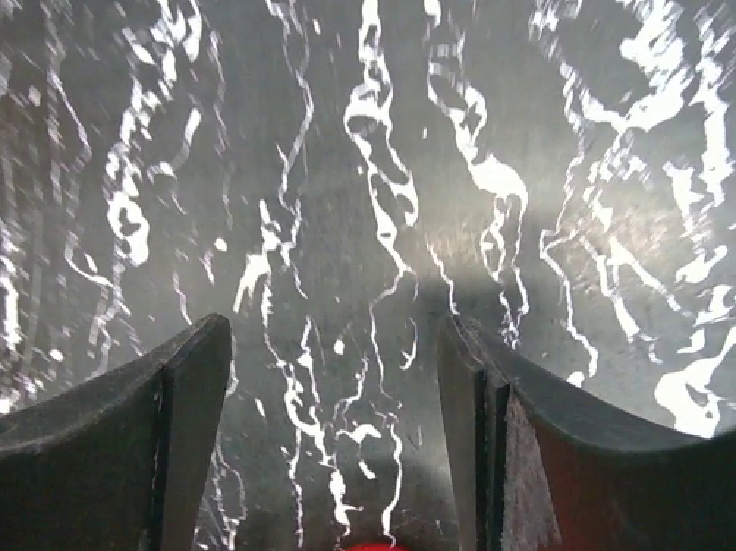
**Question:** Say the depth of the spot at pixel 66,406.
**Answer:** About 85 mm.

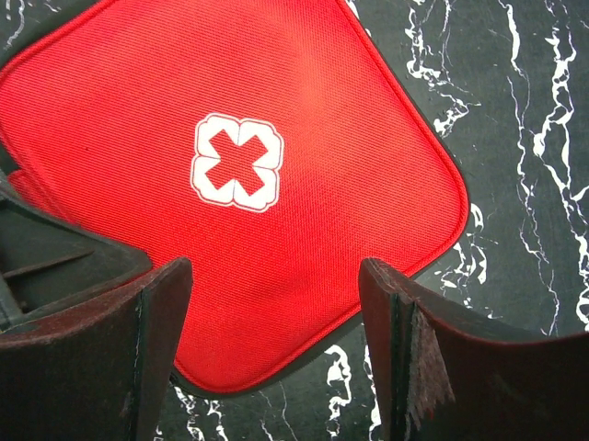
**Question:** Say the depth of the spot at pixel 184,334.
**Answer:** About 232 mm.

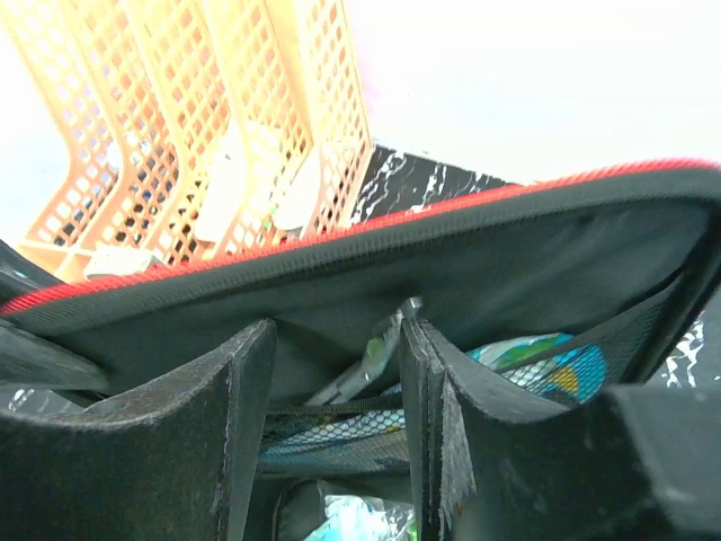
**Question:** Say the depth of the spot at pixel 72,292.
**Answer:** About 126 mm.

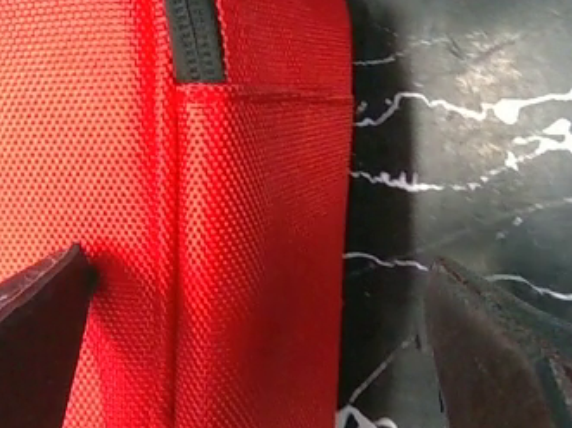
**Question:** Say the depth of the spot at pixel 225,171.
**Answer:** About 139 mm.

